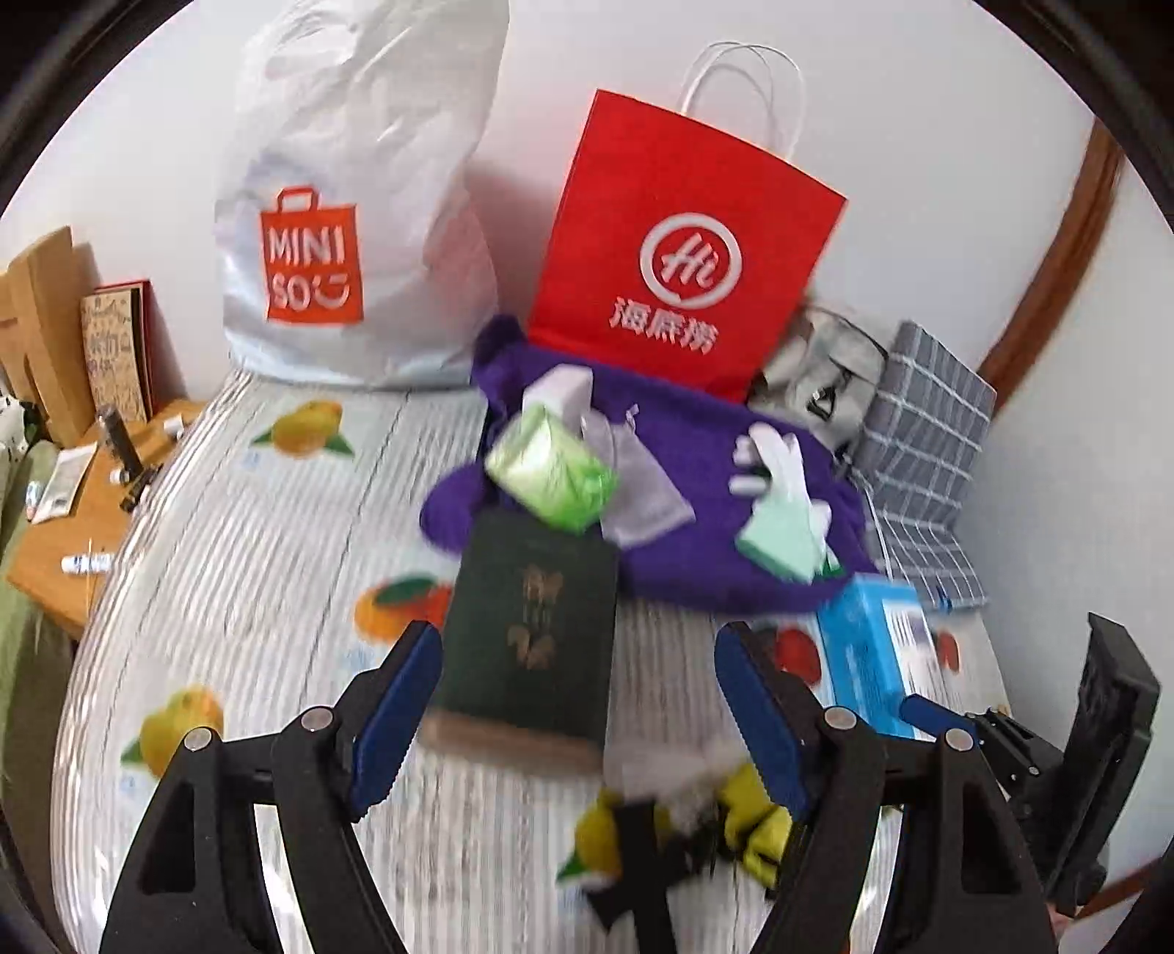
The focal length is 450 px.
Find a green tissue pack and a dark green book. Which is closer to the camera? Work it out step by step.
Green tissue pack: at (536, 461), depth: about 27.4 cm
Dark green book: at (523, 687), depth: about 17.6 cm
Compare the depths: 17.6 < 27.4
Closer to the camera: dark green book
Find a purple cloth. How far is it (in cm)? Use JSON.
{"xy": [654, 568], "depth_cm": 27.1}
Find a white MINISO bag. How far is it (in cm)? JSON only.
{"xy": [356, 266], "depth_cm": 23.2}
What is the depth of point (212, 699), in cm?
16.7
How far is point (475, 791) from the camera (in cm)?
19.2
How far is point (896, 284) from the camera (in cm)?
42.9
